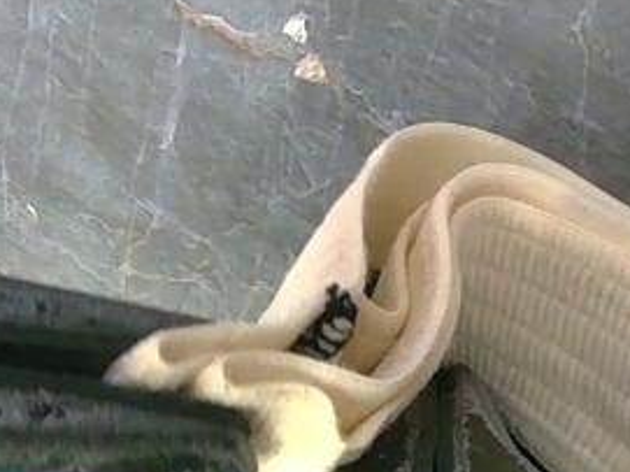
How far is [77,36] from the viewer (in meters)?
0.204

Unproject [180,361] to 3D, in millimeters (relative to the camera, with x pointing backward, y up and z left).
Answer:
(-99, -12, 13)

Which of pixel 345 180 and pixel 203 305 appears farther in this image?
pixel 203 305

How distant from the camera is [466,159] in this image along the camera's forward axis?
130 millimetres

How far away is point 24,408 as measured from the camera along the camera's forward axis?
3.56 inches

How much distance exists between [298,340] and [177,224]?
8.8 cm

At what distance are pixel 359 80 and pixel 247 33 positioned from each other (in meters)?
0.025

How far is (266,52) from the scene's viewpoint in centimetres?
17.3

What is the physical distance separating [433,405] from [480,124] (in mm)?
46

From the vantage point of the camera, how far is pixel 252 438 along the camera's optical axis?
10.4 cm

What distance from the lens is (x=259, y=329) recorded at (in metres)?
0.105

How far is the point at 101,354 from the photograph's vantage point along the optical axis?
0.098 metres

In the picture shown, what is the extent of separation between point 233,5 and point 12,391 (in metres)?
0.101

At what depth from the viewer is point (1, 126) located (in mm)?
225

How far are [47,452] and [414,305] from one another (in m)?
0.044

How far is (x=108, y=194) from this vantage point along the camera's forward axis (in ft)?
0.670

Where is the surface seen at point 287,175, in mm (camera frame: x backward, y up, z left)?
(-173, 10, 4)

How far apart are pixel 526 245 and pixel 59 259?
4.56 inches

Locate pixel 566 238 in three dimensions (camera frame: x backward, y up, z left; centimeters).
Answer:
(-13.1, 0.0, -3.4)
